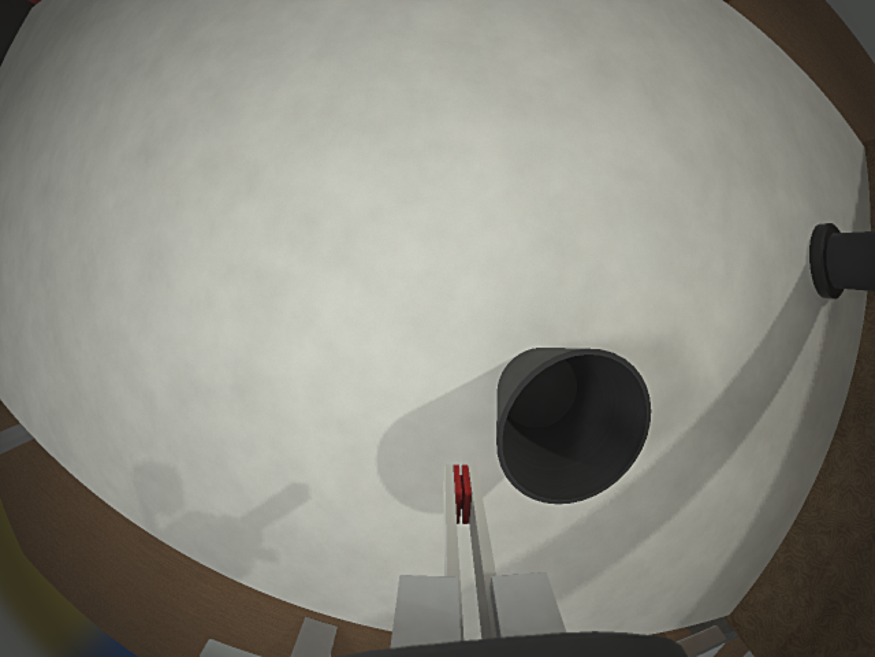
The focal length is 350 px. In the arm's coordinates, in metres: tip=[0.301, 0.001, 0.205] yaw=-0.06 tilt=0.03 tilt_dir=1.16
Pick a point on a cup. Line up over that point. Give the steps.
Cup: at (569, 422)
Where the gripper would land: (449, 390)
Error right in the picture ~ 0.088 m
Error up in the picture ~ -0.019 m
Picture right, in the arm's axes = (cos(yaw), sin(yaw)) = (cos(-0.06), sin(-0.06)) = (0.998, -0.060)
Picture up, in the arm's axes = (-sin(yaw), cos(yaw)) = (0.060, 0.998)
Move = error right * picture right + error up * picture up = 0.088 * (0.998, -0.060) + (-0.019) * (0.060, 0.998) = (0.087, -0.024) m
Target = tip + move = (0.301, 0.001) + (0.087, -0.024) = (0.388, -0.023) m
Length of the move = sqrt(0.087**2 + (-0.024)**2) = 0.090 m
Lined up before the move (within 0.02 m)? 0.090 >= 0.02, so no
